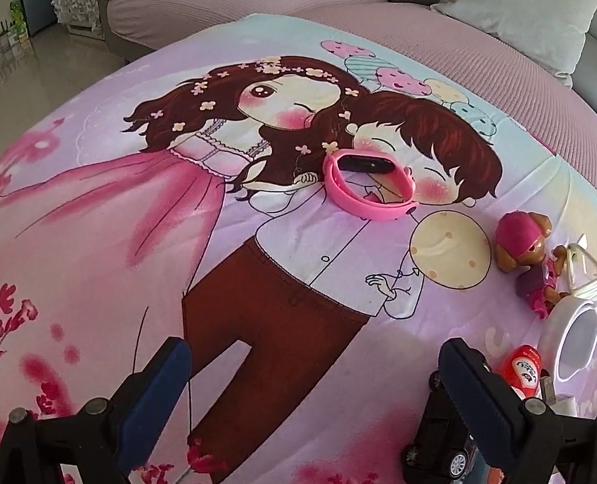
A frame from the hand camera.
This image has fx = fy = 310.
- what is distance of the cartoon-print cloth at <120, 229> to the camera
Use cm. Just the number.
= 17.0
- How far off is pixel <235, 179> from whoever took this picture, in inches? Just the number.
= 7.9
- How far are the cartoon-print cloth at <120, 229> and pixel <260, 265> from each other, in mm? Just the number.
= 91
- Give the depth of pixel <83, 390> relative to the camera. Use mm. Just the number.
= 121
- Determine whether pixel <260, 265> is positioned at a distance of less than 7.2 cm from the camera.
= No.
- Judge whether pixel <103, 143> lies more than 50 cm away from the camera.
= No.
